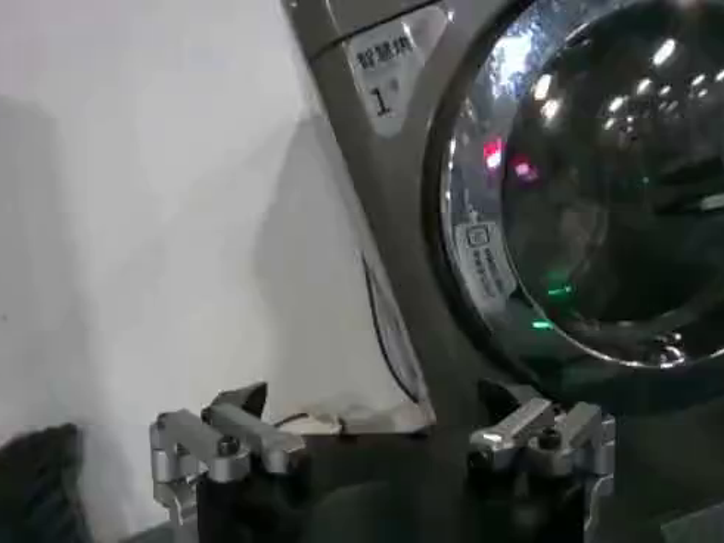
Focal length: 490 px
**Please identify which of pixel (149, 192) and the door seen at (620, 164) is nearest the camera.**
the door seen at (620, 164)

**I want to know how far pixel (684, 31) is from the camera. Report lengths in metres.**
approx. 0.596 metres

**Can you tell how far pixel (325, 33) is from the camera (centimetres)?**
approx. 60.2 centimetres

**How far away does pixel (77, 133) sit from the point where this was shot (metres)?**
approx. 1.239 metres

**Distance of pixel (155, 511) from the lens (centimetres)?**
approx. 126.4 centimetres

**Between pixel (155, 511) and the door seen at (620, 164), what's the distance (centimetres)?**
approx. 133.1 centimetres

